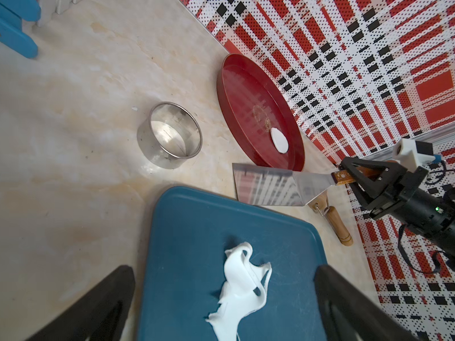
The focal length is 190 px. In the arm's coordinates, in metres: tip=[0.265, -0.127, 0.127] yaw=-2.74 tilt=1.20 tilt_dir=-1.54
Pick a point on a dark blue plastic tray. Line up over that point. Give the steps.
Dark blue plastic tray: at (202, 223)
Where the gripper would land: (132, 288)
Error right in the image ≈ 0.065 m
Error up in the image ≈ 0.067 m
Image right, in the arm's axes = (cos(yaw), sin(yaw)) = (cos(-2.74), sin(-2.74)) = (-0.920, -0.391)
Image up, in the arm's axes = (-sin(yaw), cos(yaw)) = (0.391, -0.920)
Move = error right * image right + error up * image up = 0.065 * (-0.920, -0.391) + 0.067 * (0.391, -0.920) = (-0.034, -0.087) m
Goal = tip + move = (0.265, -0.127) + (-0.034, -0.087) = (0.231, -0.214) m
Distance to move = sqrt((-0.034)^2 + (-0.087)^2) = 0.093 m
Lined up before moving (within 0.02 m)? 0.093 >= 0.02, so no
